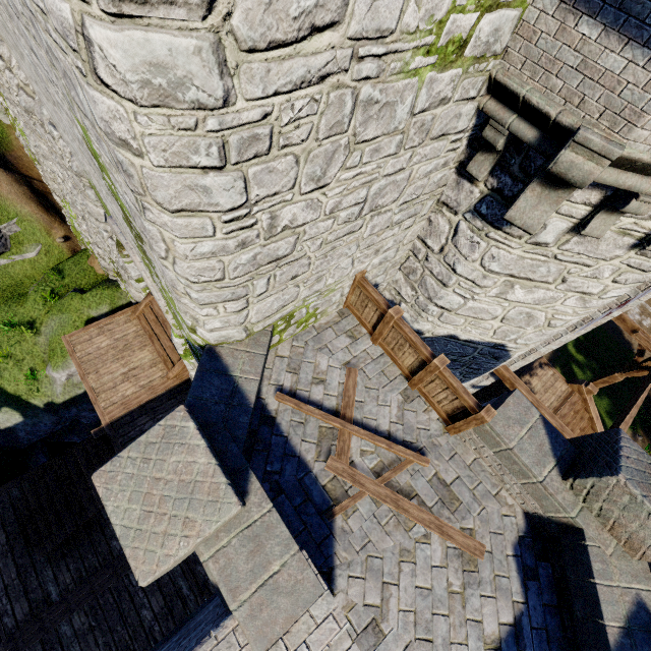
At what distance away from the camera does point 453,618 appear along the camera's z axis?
4.94m

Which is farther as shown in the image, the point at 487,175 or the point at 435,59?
the point at 487,175

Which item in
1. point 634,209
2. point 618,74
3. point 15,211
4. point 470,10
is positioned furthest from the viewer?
point 15,211

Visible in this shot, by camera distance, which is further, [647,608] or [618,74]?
[647,608]

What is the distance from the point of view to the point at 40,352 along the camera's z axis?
11.1m

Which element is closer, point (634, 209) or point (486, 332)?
point (634, 209)

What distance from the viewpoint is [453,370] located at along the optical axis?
981 cm

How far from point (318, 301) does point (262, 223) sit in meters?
2.83

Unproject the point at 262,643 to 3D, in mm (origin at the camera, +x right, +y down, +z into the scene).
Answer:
(-707, 3593, 3680)

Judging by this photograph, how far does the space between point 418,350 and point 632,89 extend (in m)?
4.12

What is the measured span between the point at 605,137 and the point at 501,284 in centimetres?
312

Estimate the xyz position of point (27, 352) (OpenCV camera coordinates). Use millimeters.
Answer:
(-10026, 908, 10969)

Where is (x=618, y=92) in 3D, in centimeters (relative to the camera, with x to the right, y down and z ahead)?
(292, -233, 324)

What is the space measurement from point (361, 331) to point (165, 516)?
4.80m

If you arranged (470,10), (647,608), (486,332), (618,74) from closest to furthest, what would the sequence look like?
(470,10)
(618,74)
(647,608)
(486,332)

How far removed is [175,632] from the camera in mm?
5414

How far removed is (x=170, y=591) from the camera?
903 cm

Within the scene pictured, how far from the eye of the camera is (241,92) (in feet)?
7.46

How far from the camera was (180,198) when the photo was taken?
278 centimetres

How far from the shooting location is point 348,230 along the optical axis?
475 centimetres

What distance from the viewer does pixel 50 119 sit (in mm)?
8320

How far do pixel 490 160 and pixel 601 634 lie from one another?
6.71m

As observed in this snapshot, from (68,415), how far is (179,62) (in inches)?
541
